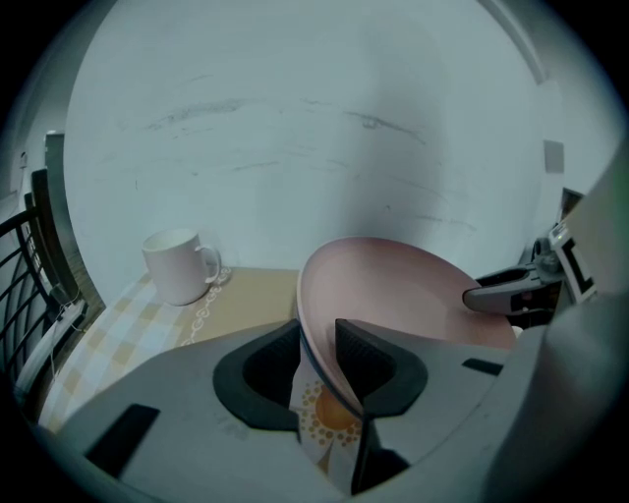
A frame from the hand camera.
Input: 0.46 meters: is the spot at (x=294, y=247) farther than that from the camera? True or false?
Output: False.
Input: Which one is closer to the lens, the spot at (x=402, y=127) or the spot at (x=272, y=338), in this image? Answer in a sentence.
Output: In the comparison between the spot at (x=402, y=127) and the spot at (x=272, y=338), the closer to the camera is the spot at (x=272, y=338).
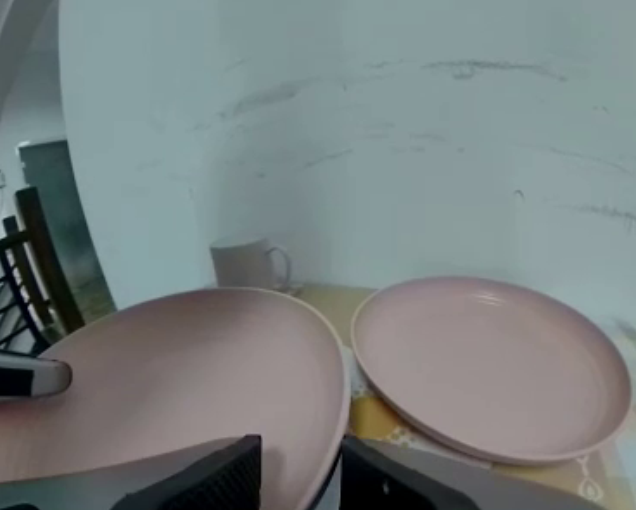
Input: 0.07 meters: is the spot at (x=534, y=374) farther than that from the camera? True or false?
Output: True.
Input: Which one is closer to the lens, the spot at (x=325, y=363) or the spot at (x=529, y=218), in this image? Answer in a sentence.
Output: In the comparison between the spot at (x=325, y=363) and the spot at (x=529, y=218), the closer to the camera is the spot at (x=325, y=363).
